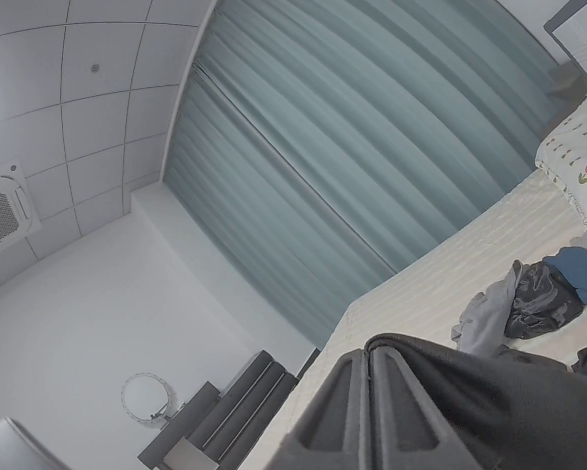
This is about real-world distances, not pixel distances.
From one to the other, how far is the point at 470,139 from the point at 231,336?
307.1cm

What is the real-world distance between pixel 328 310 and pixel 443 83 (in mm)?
2211

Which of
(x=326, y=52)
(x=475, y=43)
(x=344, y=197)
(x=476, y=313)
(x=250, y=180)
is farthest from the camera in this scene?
(x=250, y=180)

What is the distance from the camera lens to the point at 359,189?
1761 mm

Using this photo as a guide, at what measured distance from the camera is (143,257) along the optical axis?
3.12m

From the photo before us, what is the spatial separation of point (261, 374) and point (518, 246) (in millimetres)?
2707

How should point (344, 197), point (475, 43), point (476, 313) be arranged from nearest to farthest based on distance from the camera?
point (476, 313), point (475, 43), point (344, 197)

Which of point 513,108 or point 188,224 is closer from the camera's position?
point 513,108

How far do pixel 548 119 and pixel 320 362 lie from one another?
189.3 centimetres

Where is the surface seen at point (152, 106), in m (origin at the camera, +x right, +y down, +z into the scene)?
(-1.428, -1.189, 2.304)

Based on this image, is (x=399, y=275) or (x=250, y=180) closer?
(x=399, y=275)

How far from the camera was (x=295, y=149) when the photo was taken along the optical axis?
1.93m

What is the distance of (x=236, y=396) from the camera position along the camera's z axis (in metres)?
2.43

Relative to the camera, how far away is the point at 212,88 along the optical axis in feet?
7.06

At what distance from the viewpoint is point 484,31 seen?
2.853 feet

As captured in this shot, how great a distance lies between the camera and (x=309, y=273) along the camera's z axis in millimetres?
2464

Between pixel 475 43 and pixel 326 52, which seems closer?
pixel 475 43

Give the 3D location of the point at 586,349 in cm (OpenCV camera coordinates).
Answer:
(43.9, 19.9, 22.1)

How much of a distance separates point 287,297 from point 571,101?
2909mm

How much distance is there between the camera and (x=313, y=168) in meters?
1.91

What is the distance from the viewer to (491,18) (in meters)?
0.81

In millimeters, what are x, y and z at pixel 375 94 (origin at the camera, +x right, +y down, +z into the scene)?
(464, -861, 1393)

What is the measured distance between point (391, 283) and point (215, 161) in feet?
6.57
